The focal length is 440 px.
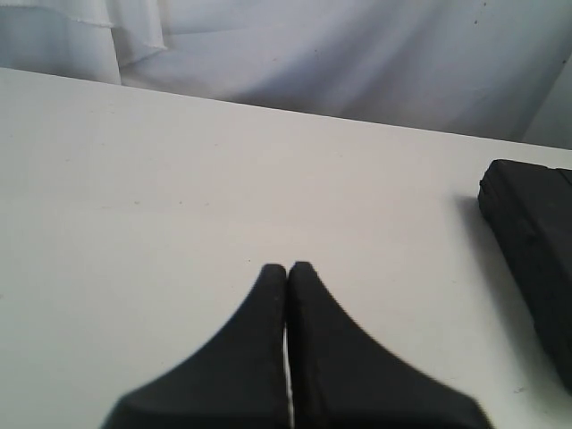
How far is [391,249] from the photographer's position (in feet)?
1.405

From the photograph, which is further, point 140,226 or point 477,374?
point 140,226

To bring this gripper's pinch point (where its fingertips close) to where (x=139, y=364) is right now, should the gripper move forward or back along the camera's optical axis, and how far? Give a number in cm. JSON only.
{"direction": "forward", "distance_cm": 17.8}

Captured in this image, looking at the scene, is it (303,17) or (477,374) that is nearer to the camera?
(477,374)

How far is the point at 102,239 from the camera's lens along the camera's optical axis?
0.393 m

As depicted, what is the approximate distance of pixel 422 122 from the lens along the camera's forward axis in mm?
866

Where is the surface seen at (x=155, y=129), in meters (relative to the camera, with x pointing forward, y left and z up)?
(0.579, 0.170, 0.086)

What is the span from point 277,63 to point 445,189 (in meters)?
0.407

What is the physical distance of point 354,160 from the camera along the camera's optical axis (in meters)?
0.572

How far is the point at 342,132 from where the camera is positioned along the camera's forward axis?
63.9cm

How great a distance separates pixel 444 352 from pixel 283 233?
6.86 inches

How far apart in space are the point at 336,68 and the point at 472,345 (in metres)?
0.577

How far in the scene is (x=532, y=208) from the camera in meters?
0.411

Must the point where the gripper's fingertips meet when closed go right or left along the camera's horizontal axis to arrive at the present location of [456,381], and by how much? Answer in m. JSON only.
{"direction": "right", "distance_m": 0.121}

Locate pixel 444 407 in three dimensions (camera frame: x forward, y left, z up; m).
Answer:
(0.054, -0.020, -0.026)

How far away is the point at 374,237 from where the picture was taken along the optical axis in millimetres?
443

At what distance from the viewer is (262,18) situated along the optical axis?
29.83 inches

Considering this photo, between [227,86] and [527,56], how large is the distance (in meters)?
0.544

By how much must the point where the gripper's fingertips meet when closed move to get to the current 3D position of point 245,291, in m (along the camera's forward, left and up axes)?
(0.242, 0.034, -0.048)

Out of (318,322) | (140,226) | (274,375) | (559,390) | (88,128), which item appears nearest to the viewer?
(274,375)

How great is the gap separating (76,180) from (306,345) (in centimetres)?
44.8

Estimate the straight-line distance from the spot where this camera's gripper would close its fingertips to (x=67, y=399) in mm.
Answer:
225

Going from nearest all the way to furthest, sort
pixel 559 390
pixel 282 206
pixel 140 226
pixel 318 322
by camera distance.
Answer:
pixel 318 322, pixel 559 390, pixel 140 226, pixel 282 206

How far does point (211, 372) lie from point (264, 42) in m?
0.774

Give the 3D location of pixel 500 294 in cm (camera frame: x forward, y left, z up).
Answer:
(39.5, -19.3, -8.9)

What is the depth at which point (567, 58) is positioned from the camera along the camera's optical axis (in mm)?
793

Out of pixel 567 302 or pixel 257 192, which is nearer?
pixel 567 302
